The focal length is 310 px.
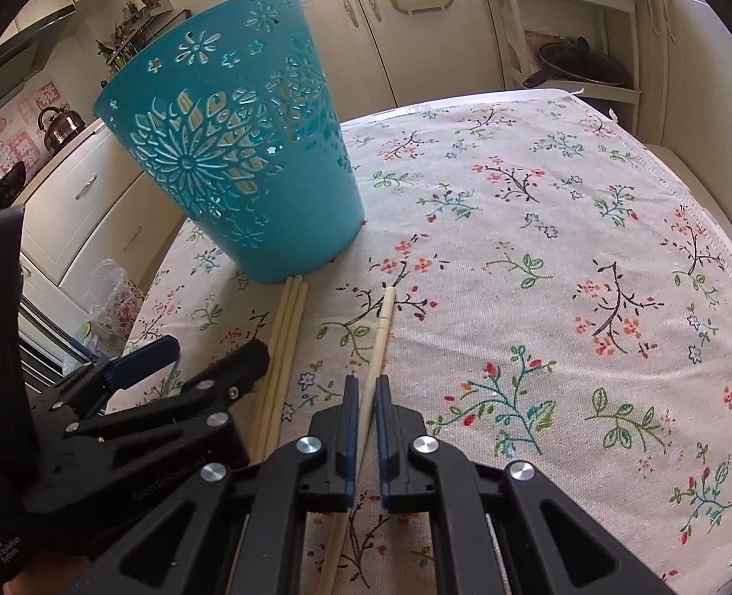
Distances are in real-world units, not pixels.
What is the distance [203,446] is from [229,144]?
4.71 inches

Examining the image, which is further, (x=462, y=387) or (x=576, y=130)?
(x=576, y=130)

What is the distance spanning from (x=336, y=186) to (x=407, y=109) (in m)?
0.226

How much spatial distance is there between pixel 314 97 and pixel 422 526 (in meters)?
0.193

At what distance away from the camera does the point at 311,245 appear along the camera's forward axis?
17.8 cm

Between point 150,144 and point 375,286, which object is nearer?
point 150,144

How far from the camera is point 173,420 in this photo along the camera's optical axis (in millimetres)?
83

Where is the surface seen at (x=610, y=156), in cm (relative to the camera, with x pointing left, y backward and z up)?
(-20.1, -17.3, 12.0)

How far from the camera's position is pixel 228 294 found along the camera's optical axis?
20.8cm

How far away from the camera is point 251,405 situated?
145 mm

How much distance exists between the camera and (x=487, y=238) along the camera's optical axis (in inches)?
6.38

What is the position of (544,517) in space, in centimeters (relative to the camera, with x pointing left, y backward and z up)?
(-4.2, -4.9, -5.2)

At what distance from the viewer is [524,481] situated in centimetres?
5.8

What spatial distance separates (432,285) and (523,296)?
0.153 feet

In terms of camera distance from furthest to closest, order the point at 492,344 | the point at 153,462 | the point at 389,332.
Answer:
the point at 389,332, the point at 492,344, the point at 153,462

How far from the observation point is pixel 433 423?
113mm

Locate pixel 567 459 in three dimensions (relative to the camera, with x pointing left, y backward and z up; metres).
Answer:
(-0.075, -0.084, -0.059)

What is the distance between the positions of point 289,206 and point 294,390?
94mm

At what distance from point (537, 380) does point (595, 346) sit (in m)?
0.034

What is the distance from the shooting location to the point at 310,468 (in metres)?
0.071

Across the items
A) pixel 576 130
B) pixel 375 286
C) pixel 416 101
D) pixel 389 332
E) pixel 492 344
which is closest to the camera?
pixel 492 344

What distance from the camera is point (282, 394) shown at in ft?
0.470

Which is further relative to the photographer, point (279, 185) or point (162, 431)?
point (279, 185)
